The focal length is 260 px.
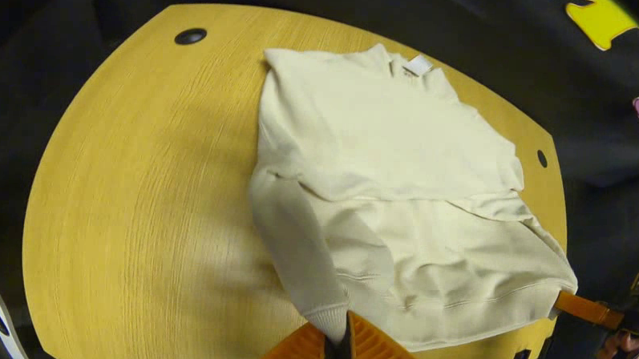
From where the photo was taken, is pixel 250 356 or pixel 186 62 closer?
pixel 250 356

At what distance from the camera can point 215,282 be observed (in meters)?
0.229

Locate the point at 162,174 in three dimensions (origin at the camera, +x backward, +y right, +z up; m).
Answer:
(-0.256, -0.181, 0.013)

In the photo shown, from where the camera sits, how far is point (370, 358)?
0.255 ft

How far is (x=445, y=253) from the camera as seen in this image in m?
0.300

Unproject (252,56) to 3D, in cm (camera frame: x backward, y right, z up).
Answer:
(-36.6, -11.2, 23.1)

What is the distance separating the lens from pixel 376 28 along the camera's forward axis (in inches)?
16.76

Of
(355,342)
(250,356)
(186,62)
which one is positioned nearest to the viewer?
(355,342)

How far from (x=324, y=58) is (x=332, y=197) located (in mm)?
258

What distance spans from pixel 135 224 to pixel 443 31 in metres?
0.604

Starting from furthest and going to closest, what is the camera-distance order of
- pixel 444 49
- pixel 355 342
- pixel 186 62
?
pixel 444 49, pixel 186 62, pixel 355 342

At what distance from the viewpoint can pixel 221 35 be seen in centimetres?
37.0

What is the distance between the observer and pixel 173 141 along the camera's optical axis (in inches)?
10.83

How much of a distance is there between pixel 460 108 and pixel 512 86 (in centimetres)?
26.0

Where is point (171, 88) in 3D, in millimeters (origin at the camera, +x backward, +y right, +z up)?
(-300, -209, 153)

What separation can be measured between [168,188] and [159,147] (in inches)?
2.50

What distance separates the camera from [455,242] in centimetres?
31.4

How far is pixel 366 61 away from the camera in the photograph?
0.391 metres

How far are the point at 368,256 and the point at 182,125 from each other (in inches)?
11.14

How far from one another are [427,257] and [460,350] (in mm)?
200

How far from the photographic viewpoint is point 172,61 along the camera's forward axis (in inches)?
12.53

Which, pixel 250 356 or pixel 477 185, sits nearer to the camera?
pixel 250 356

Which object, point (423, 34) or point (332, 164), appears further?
point (423, 34)
